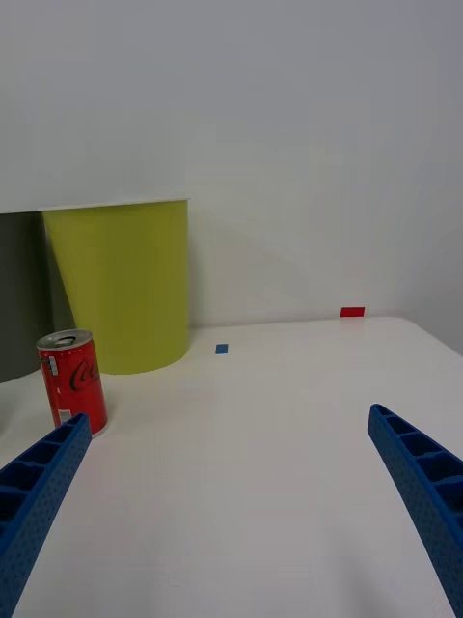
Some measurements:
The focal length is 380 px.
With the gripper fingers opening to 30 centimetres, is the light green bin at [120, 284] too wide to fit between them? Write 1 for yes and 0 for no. 0
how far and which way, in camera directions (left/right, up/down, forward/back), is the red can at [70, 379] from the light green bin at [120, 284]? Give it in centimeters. left: 1.2 centimetres / down: 10.0 centimetres / back: 12.1 centimetres
